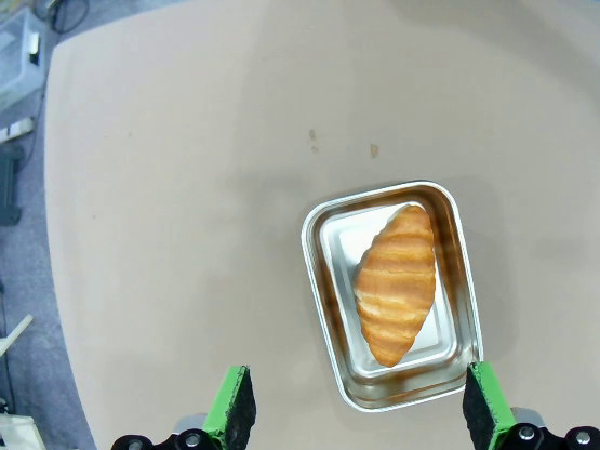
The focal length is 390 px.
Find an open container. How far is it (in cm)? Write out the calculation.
Pixel: (445, 372)
Endpoints: (371, 191), (419, 403)
Apparent span = sqrt((419 - 371)**2 + (403 - 191)**2) = 217 px
Actual span ~ 20.4 cm
Distance = focal length * actual span / apparent span = 390 * 20.4 / 217 = 36.7 cm
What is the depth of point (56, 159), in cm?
34.6
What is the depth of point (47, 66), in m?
1.135
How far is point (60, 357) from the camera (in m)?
1.266
